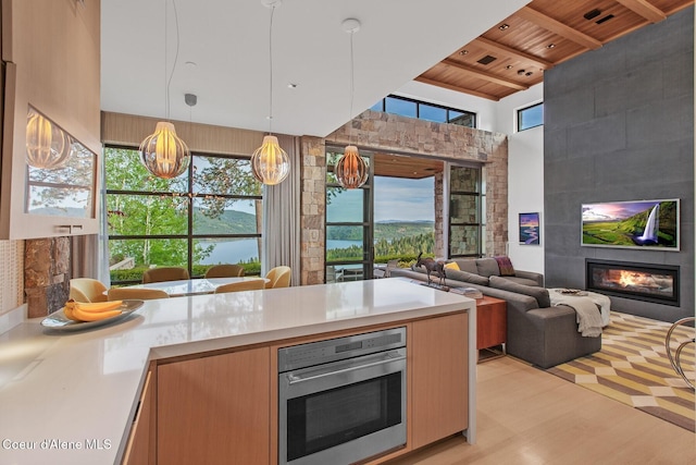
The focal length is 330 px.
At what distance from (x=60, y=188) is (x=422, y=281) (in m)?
3.72

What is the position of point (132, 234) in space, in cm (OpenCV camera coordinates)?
(-317, 3, 484)

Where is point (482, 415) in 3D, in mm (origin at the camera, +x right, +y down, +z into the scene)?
(963, 1311, 2363)

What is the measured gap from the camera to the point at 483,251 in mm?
7727

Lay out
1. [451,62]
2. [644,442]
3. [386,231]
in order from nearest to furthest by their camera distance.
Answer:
1. [644,442]
2. [451,62]
3. [386,231]

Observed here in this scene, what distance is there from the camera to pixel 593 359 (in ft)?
10.9

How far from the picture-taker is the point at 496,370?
3.10 metres

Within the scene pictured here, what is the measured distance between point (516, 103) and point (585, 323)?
5910 mm

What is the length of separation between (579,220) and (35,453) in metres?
6.73

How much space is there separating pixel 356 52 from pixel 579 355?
12.0 feet

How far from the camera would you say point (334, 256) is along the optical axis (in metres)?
6.05

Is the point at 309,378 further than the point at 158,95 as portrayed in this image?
No

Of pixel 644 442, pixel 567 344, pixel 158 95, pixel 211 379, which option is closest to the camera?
pixel 211 379

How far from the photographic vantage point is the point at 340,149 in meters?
6.07

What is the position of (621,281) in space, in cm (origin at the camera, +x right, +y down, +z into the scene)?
(419, 75, 505)

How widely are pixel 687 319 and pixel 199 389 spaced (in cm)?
222

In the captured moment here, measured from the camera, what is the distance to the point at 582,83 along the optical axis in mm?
5539

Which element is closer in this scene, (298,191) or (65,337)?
(65,337)

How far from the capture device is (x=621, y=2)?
4.34 meters

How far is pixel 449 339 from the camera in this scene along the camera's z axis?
190 centimetres

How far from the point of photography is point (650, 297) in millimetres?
4711

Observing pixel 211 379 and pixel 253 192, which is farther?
pixel 253 192

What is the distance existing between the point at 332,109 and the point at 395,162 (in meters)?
3.32
